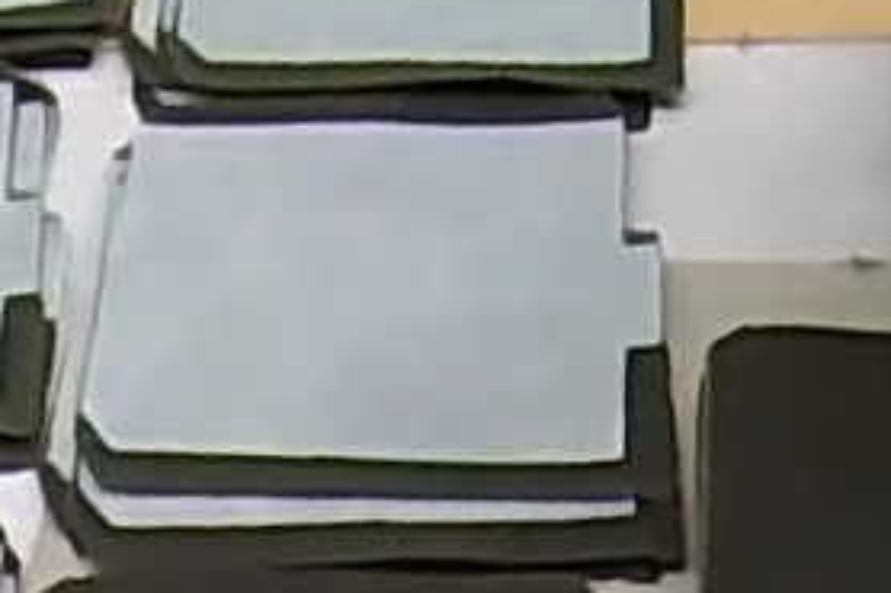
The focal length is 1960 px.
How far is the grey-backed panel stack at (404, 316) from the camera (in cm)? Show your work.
Endpoints: (79, 372), (669, 372)
Physical size ≈ 14.1 cm
Size in the image = 669 - 79 = 590 px
Depth = focal length × physical size / size in the image = 1960 × 14.1 / 590 = 46.8 cm
